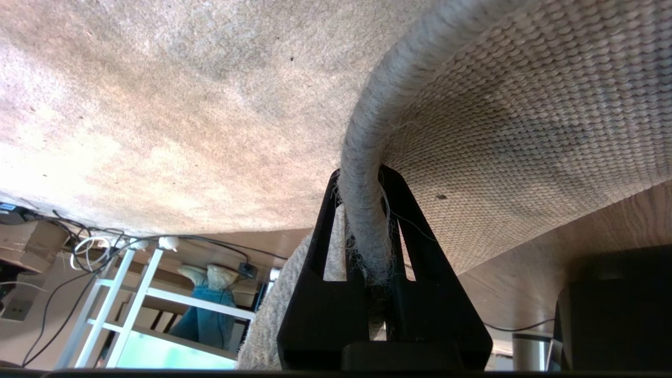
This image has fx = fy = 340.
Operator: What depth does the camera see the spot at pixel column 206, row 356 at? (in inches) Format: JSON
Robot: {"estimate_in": 43.3}
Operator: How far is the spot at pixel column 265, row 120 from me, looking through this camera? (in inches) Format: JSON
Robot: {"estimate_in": 12.4}
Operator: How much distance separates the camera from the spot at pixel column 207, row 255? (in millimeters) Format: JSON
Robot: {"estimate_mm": 1188}
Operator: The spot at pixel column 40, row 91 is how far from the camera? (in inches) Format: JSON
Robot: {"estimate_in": 13.9}
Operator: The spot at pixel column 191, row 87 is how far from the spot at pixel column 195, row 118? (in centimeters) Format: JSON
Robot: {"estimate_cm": 5.2}
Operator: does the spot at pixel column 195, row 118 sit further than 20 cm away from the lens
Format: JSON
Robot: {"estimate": true}
